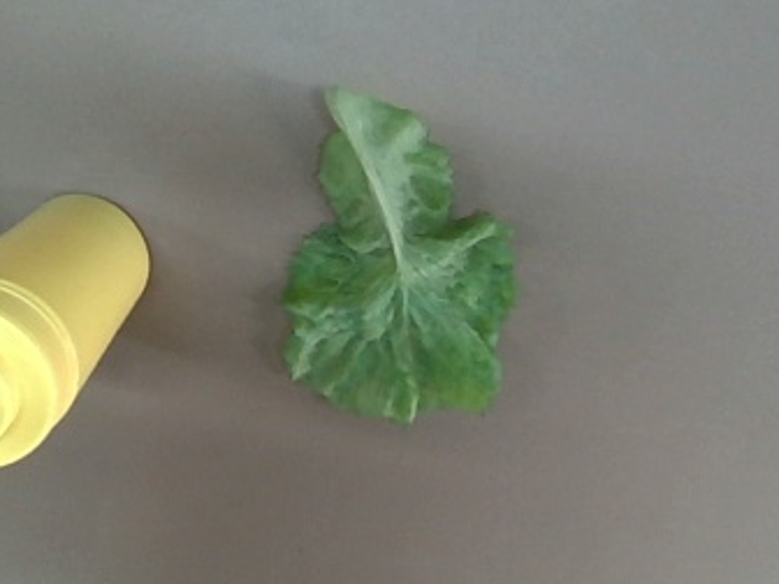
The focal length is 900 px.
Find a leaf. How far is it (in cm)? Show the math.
Location: (399, 293)
Edges: (375, 415), (434, 145)
Span in the image = √((434 − 375)² + (415 − 145)²) = 276 px
Actual span ≈ 14.0 cm
Distance = focal length × actual span ÷ span in the image = 900 × 14.0 ÷ 276 = 45.7 cm
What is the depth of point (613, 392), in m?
0.47
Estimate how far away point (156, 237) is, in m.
0.44
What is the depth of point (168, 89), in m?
0.41
